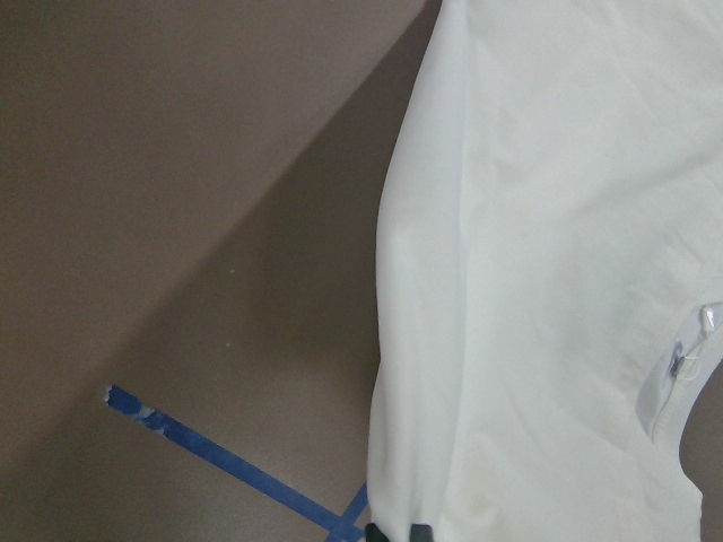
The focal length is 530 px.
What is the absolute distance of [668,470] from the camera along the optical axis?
402mm

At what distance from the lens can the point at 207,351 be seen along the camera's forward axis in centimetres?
27.6

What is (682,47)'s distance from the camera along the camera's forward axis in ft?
1.20

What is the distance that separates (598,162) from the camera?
0.35 meters

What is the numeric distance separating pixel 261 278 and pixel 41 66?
141 millimetres

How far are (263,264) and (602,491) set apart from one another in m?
0.29

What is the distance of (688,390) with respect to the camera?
402 mm

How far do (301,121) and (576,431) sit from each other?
0.908 ft

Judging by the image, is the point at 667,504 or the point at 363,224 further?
the point at 667,504

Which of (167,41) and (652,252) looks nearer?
(167,41)

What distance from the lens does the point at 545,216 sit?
1.115 ft

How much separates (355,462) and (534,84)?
0.26 metres

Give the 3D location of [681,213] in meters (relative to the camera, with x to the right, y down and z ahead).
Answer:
(0.234, -0.044, 0.383)

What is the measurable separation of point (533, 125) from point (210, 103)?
0.20m

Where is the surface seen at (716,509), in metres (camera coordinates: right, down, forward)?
(0.293, 0.195, 0.430)

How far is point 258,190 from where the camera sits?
27.8cm

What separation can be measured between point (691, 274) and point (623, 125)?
12.8 centimetres

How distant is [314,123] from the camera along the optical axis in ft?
0.94

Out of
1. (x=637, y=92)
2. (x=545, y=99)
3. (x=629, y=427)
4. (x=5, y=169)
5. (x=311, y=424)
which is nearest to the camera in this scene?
(x=5, y=169)

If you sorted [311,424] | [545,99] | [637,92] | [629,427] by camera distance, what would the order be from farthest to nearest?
[629,427], [637,92], [545,99], [311,424]

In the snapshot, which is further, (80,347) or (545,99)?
(545,99)

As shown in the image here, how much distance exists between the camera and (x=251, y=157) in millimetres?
275

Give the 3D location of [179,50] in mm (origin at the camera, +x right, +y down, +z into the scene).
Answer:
(-90, -110, 258)
